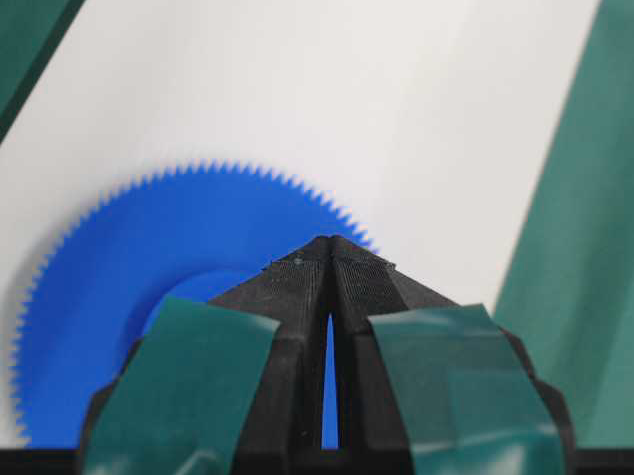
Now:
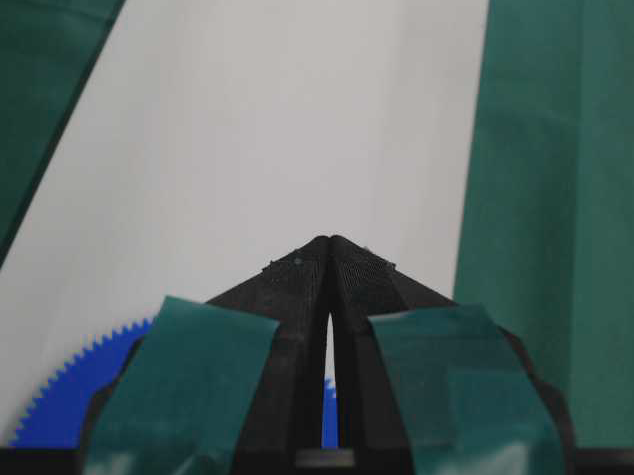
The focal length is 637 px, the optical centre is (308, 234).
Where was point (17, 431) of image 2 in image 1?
[52, 261]
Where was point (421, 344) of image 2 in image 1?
on the gripper
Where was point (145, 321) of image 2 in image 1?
[204, 172]
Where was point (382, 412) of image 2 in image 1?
on the gripper
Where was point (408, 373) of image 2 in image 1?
on the gripper
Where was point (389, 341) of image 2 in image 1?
on the gripper
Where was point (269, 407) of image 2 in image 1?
on the gripper
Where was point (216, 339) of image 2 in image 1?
on the gripper
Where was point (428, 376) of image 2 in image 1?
on the gripper
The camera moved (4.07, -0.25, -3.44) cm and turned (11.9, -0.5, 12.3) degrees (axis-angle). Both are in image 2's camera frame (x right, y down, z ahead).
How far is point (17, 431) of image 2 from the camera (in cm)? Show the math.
Match in image 1: (52, 261)
Lens distortion: small
With the camera's turn undone = (52, 261) rotated by (-11.9, 0.5, -12.3) degrees = (75, 452)
Disparity in x = 75 - 17 = 58 px
Pixels from centre = 75 - 308 = -233 px
Depth = (focal length * move right - pixels from centre * move ahead) / disparity = (637 * 4.07 - (-233) * (-3.44)) / 58 = (2592.59 - 801.52) / 58 = 1791.07 / 58 = 30.9 cm
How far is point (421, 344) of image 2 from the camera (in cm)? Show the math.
Match in image 1: it moves with the camera, so can't triangulate
Estimated depth ≈ 8.3 cm
